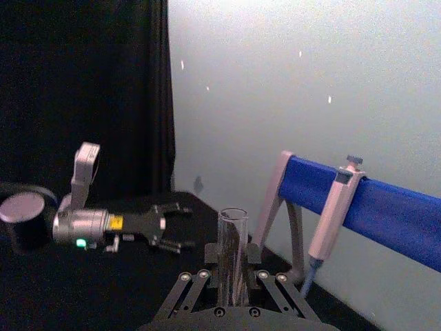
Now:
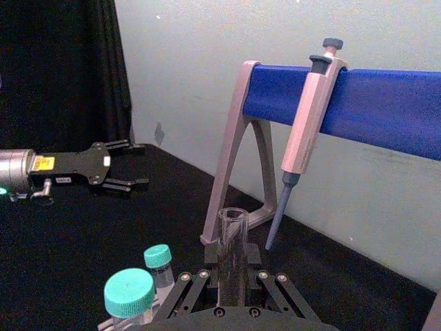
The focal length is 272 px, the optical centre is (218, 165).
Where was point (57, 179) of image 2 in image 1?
[123, 236]
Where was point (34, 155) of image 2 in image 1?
[107, 215]
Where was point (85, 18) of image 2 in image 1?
[145, 82]
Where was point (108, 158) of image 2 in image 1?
[164, 221]
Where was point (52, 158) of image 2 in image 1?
[121, 218]
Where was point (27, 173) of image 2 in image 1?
[103, 231]
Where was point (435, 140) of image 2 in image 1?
[436, 254]
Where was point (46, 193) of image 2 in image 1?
[116, 249]
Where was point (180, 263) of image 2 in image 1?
hidden
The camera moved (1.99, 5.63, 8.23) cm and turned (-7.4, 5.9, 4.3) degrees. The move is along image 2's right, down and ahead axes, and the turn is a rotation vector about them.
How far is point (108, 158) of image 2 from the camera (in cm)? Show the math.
Same point in image 1: (164, 221)
Lens distortion: small
Corrected for the turn = (164, 221) rotated by (7.4, -5.9, -4.3) degrees = (139, 191)
Parallax in y = 191 - 158 = 33 px
Pixels from centre = 191 - 165 = 26 px
Depth = (focal length * move down - pixels from centre * move ahead) / parallax = (272 * 5.63 - 26 * 8.23) / 33 = (1531.36 - 213.98) / 33 = 1317.38 / 33 = 39.9 cm
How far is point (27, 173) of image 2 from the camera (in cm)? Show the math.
Same point in image 1: (103, 231)
Lens distortion: small
Corrected for the turn = (103, 231) rotated by (7.4, -5.9, -4.3) degrees = (76, 207)
Parallax in x = 76 - 27 = 49 px
Pixels from centre = 76 - 218 = -142 px
Depth = (focal length * move right - pixels from centre * move ahead) / parallax = (272 * 1.99 - (-142) * 8.23) / 49 = (541.28 - (-1168.66)) / 49 = 1709.94 / 49 = 34.9 cm
